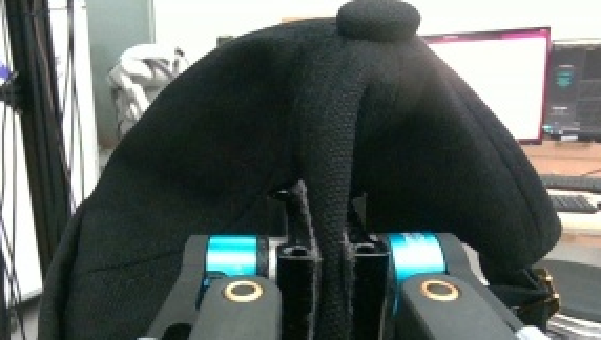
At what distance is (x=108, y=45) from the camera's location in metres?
3.192

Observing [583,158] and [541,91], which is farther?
[583,158]

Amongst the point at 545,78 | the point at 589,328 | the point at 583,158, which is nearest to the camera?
the point at 589,328

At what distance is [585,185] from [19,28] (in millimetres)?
1795

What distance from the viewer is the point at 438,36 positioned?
1629 millimetres

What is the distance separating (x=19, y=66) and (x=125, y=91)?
5.056ft

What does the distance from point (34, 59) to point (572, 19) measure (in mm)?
2586

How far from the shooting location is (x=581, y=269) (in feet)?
3.649

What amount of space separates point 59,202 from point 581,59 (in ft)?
5.610

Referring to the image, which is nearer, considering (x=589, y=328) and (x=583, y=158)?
(x=589, y=328)

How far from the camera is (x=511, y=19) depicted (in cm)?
267.2

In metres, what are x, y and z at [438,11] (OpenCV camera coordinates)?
(0.800, -0.928, 2.820)

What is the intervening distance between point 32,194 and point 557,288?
135.6cm

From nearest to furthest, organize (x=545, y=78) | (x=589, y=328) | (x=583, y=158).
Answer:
(x=589, y=328) → (x=545, y=78) → (x=583, y=158)

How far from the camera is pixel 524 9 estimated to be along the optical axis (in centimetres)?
264.2

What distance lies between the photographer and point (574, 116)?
5.316 feet

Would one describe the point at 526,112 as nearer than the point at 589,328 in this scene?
No

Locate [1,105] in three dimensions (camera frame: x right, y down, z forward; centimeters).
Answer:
(-85.9, -18.5, 125.3)

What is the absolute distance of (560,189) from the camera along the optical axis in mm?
1587

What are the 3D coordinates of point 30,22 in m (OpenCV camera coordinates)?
(-0.704, -0.387, 1.159)

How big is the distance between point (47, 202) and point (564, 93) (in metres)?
1.690

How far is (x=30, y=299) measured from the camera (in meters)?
1.902

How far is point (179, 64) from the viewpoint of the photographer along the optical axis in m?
3.039
